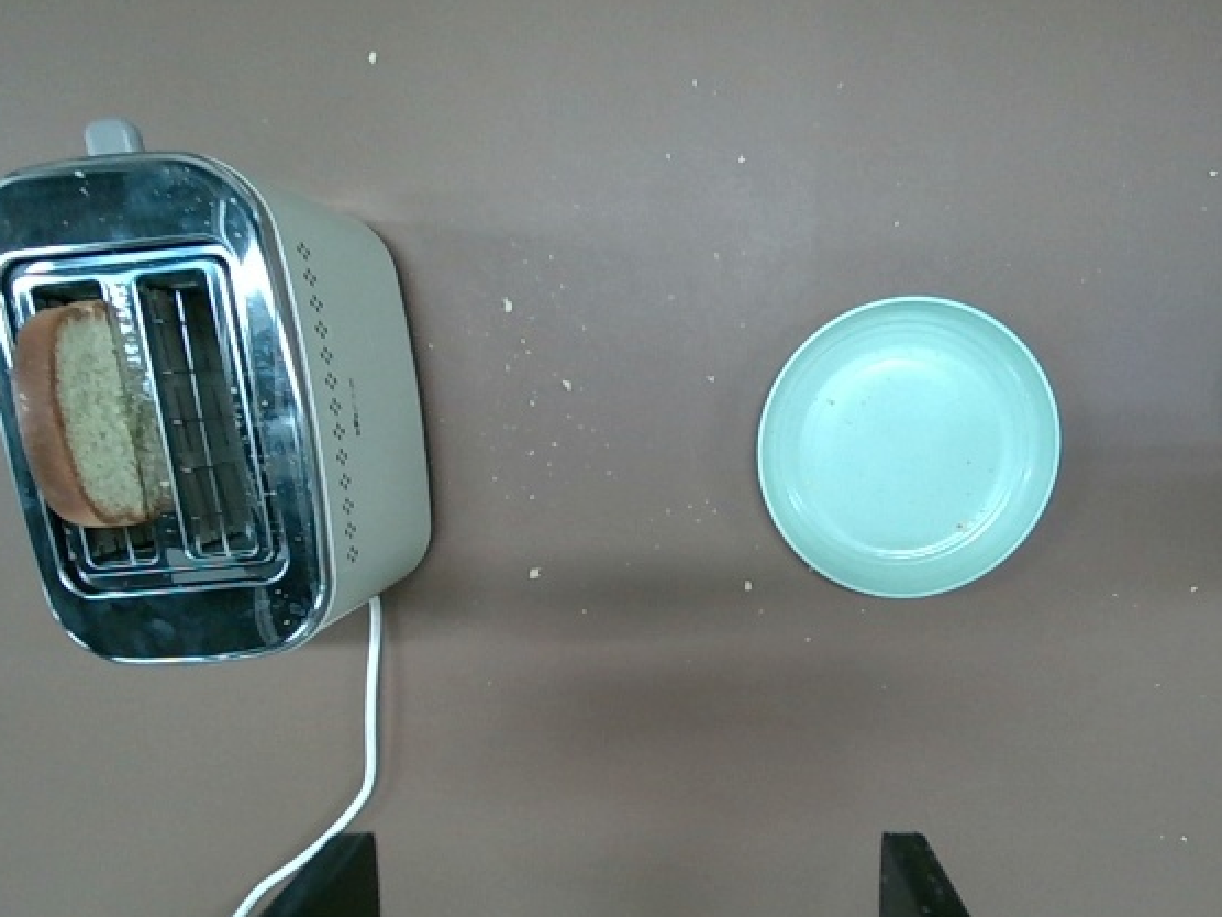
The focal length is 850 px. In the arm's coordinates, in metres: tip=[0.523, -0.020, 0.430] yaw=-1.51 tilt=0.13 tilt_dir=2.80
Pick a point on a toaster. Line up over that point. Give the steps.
Toaster: at (251, 297)
Spot straight below the gripper: (702, 488)
Error right in the image ≈ -0.206 m
Error up in the image ≈ 0.122 m
Image right, in the arm's axes = (cos(yaw), sin(yaw)) = (cos(-1.51), sin(-1.51)) = (0.061, -0.998)
Image up, in the arm's axes = (-sin(yaw), cos(yaw)) = (0.998, 0.061)
Move = error right × image right + error up × image up = -0.206 × (0.061, -0.998) + 0.122 × (0.998, 0.061) = (0.109, 0.213) m
Target = tip + move = (0.523, -0.020) + (0.109, 0.213) = (0.632, 0.193) m
Distance to move = √(0.109² + 0.213²) = 0.239 m
Lined up before the move (within 0.02 m)? 0.239 ≥ 0.02, so no
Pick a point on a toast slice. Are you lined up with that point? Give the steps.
Toast slice: at (91, 432)
Spot straight below the gripper: (702, 488)
Error right in the image ≈ -0.269 m
Error up in the image ≈ 0.062 m
Image right, in the arm's axes = (cos(yaw), sin(yaw)) = (cos(-1.51), sin(-1.51)) = (0.061, -0.998)
Image up, in the arm's axes = (-sin(yaw), cos(yaw)) = (0.998, 0.061)
Move = error right × image right + error up × image up = -0.269 × (0.061, -0.998) + 0.062 × (0.998, 0.061) = (0.045, 0.272) m
Target = tip + move = (0.523, -0.020) + (0.045, 0.272) = (0.568, 0.252) m
Distance to move = √(0.045² + 0.272²) = 0.276 m
Lined up (within 0.02 m)? 0.276 ≥ 0.02, so no
